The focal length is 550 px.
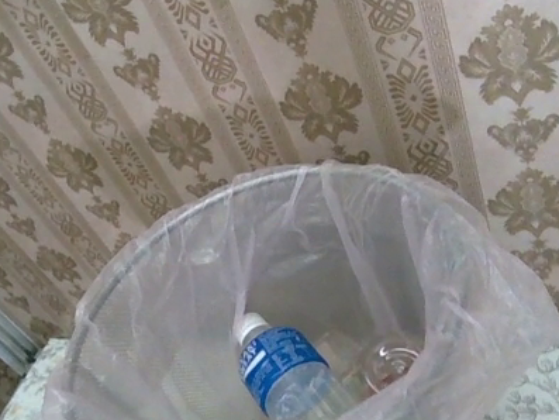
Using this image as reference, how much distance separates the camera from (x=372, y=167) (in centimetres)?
38.2

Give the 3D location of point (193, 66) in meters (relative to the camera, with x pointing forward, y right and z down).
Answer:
(0.463, -0.072, -0.118)

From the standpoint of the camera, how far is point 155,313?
0.424 meters

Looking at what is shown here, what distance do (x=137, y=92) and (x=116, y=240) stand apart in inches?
8.59

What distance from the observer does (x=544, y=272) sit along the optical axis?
521 millimetres

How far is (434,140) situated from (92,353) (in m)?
0.310

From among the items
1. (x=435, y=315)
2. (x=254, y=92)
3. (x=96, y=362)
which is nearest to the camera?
(x=435, y=315)

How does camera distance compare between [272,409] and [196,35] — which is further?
[196,35]

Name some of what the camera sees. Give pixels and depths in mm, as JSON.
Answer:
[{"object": "bin", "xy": [116, 344], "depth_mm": 386}]

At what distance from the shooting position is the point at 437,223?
0.320 metres

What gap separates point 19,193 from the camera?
631 mm

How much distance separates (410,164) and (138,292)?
0.248 m

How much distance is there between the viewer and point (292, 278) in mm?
474

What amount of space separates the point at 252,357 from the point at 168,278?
0.302ft

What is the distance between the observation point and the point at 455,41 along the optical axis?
401 millimetres

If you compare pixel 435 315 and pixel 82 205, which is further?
pixel 82 205

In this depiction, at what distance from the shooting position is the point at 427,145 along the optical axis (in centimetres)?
46.2

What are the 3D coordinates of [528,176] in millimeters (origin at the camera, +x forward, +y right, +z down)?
(459, 198, -25)
